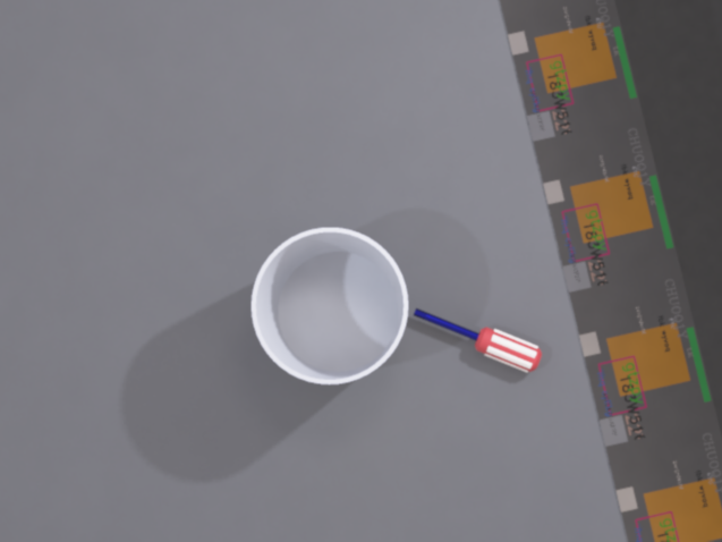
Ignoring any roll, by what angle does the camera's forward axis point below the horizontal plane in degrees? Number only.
85
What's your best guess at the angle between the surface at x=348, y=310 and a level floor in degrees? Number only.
0
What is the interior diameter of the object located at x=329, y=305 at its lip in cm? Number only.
10.7
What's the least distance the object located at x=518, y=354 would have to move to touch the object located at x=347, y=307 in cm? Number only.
0.9
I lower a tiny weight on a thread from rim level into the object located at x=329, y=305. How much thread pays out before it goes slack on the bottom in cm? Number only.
10.4
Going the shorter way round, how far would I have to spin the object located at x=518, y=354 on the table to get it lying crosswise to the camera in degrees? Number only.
22
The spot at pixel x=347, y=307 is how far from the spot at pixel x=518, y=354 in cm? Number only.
14.3
